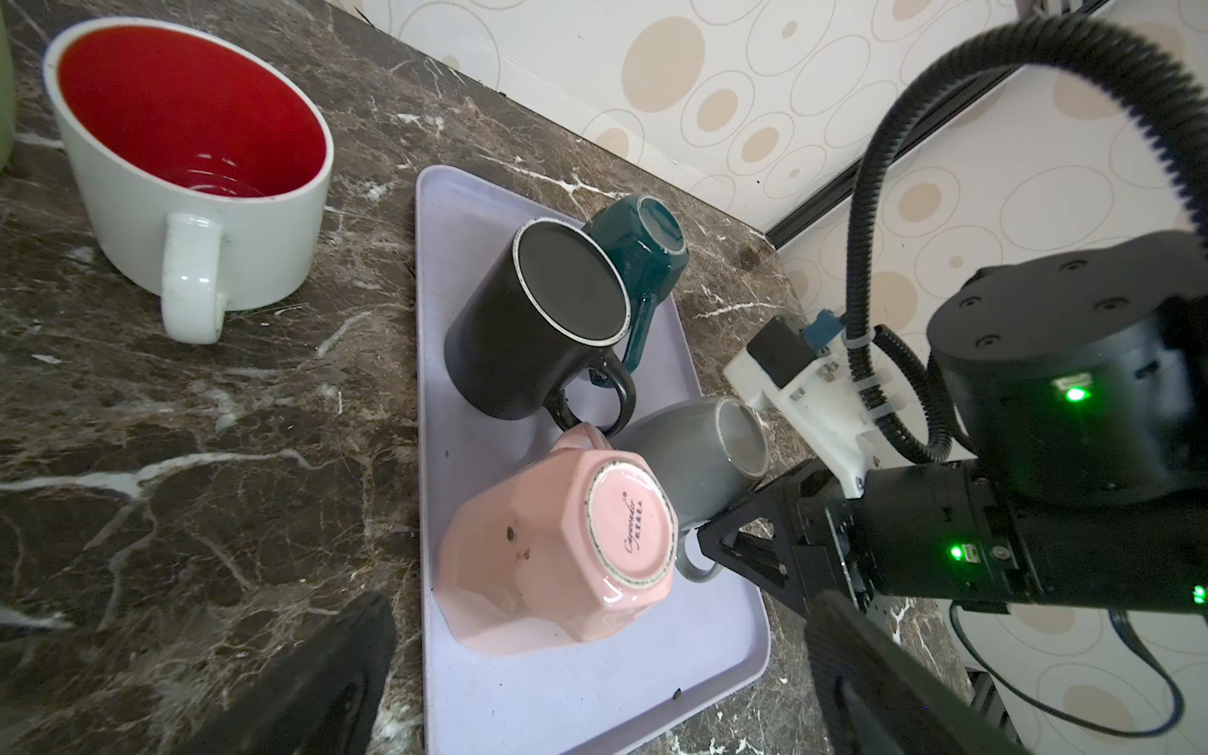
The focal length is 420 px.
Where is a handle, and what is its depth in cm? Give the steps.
Pixel: (190, 300)
Opposite edges: (193, 215), (193, 343)
Size in pixels = 343 - 215 = 128 px
Actual size ≈ 4.7 cm
Distance = focal length × actual size / size in pixels = 420 × 4.7 / 128 = 15.4 cm
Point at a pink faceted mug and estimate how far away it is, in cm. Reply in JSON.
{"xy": [555, 554], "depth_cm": 15.5}
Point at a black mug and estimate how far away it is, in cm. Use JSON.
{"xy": [538, 326], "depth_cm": 21.3}
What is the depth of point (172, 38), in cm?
17.4
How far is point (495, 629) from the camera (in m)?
0.188
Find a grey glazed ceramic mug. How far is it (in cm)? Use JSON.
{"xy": [702, 444], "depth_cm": 24.4}
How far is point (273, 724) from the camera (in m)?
0.061
